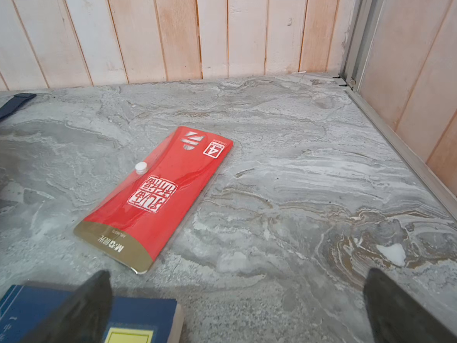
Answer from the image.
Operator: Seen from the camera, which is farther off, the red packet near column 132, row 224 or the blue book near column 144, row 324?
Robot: The red packet.
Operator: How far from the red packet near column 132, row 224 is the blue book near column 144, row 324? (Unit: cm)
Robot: 8.1 cm.
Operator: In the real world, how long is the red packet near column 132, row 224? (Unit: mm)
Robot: 159 mm.
